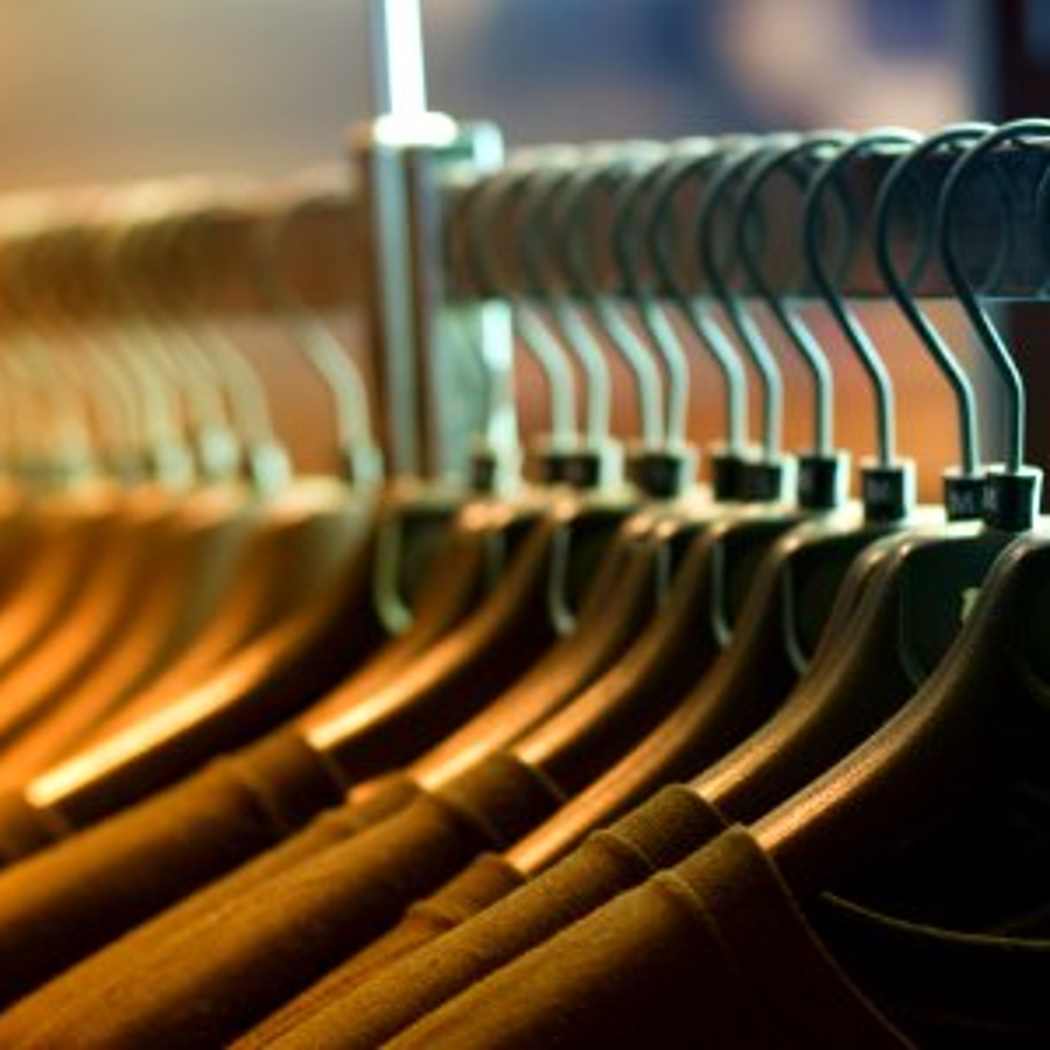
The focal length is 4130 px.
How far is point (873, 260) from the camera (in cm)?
101.3
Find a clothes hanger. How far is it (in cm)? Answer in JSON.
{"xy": [768, 582], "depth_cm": 101.2}
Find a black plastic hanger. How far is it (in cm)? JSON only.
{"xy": [768, 582], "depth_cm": 101.2}
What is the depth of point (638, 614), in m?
1.077
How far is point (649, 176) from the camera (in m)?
1.101
